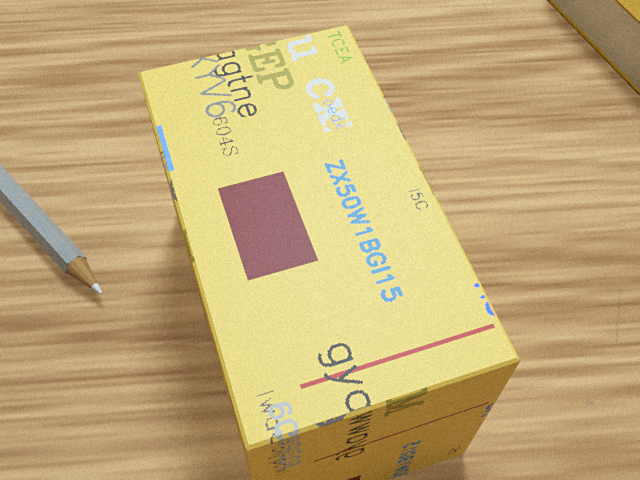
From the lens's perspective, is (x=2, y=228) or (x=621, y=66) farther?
(x=621, y=66)

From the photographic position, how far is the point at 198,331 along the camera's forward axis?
0.252 m

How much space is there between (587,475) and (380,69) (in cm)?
18.1

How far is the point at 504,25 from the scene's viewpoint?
1.098 feet

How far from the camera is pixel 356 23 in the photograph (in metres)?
0.334

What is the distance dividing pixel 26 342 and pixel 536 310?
0.175m

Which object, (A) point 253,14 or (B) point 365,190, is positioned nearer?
(B) point 365,190

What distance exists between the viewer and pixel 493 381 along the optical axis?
175mm

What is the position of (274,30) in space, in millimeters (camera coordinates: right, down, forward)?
(-20, -93, 331)

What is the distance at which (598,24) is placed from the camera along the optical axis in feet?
1.053

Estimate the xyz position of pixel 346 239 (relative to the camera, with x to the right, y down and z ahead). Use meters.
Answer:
(0.007, 0.000, 0.185)

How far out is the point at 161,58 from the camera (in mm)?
321

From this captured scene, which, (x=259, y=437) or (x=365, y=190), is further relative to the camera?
(x=365, y=190)

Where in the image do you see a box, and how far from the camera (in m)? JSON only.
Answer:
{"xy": [324, 264], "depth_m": 0.181}

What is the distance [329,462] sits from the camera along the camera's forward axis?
187 mm

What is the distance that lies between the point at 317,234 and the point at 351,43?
69 mm

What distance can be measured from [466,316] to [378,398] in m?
0.029

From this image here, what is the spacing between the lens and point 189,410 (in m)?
0.238
